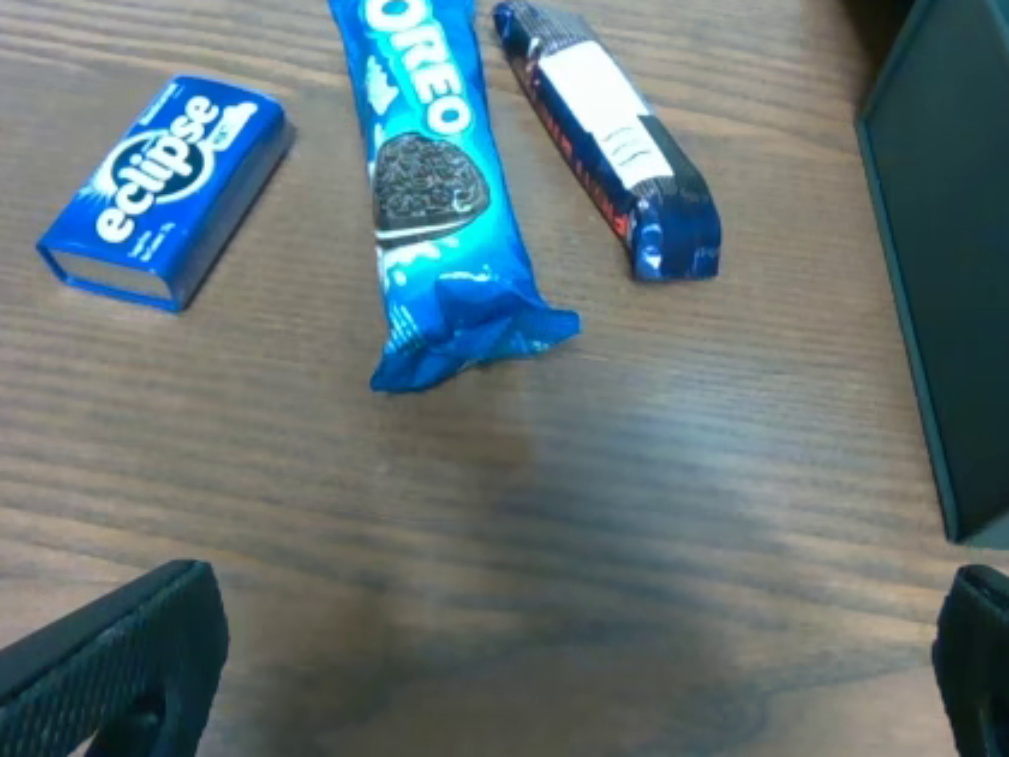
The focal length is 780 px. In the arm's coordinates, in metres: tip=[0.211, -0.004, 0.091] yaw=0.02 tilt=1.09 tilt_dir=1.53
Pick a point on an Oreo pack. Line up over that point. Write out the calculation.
Oreo pack: pixel (469, 316)
Spot straight below the gripper: (514, 739)
Offset right in the picture ≈ -0.019 m
Offset up in the picture ≈ 0.093 m
Picture right, in the arm's axes = (cos(yaw), sin(yaw)) = (cos(0.02), sin(0.02)) = (1.000, 0.020)
Picture up, in the arm's axes = (-sin(yaw), cos(yaw)) = (-0.020, 1.000)
Move = offset right × picture right + offset up × picture up = -0.019 × (1.000, 0.020) + 0.093 × (-0.020, 1.000) = (-0.021, 0.093) m
New position = tip + move = (0.211, -0.004) + (-0.021, 0.093) = (0.190, 0.089) m
Distance to move = √((-0.021)² + 0.093²) = 0.095 m
Lined up already (within 0.02 m)? 0.095 ≥ 0.02, so no
